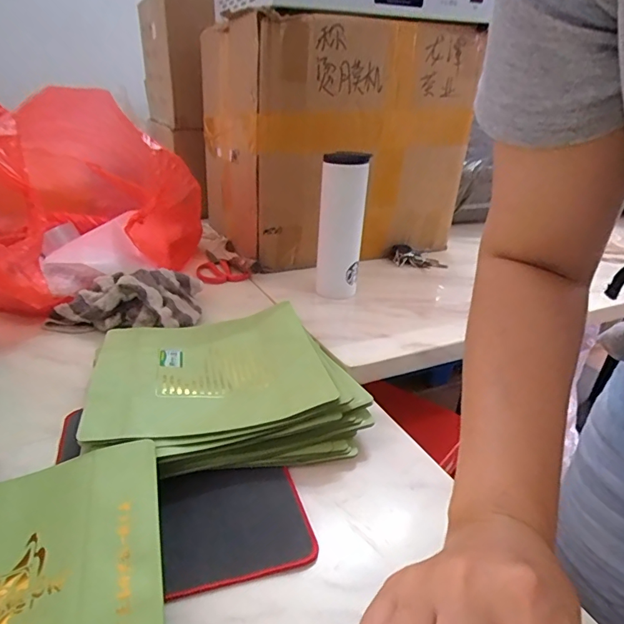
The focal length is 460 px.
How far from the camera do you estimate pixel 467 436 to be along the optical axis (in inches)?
10.96

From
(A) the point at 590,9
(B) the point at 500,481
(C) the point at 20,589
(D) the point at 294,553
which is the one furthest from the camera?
(D) the point at 294,553

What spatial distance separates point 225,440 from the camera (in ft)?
1.304

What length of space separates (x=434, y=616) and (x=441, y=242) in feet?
3.039

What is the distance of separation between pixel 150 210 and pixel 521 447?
27.20 inches

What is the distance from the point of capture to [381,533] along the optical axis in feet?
1.209

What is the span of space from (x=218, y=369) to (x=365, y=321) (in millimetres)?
299

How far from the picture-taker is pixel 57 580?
0.276 metres

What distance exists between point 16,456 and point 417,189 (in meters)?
0.802

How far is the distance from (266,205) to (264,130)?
117 millimetres

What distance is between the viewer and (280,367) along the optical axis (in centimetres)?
48.9

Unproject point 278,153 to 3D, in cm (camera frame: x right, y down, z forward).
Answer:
(-5.6, -25.4, 77.8)

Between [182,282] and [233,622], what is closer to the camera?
[233,622]

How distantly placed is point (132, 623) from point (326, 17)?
0.783 metres

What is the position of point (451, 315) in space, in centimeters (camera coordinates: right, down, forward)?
(21.0, 0.8, 71.7)

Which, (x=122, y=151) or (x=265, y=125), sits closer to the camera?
(x=265, y=125)

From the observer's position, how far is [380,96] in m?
0.816

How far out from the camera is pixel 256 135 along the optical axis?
77.6 centimetres

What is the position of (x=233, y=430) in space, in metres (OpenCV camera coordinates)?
(-0.070, 0.106, 0.402)

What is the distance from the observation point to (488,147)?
1.130 m

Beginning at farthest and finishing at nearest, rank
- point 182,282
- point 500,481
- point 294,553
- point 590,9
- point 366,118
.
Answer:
point 366,118 → point 182,282 → point 294,553 → point 500,481 → point 590,9

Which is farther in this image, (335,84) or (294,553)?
(335,84)

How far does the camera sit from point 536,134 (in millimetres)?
266
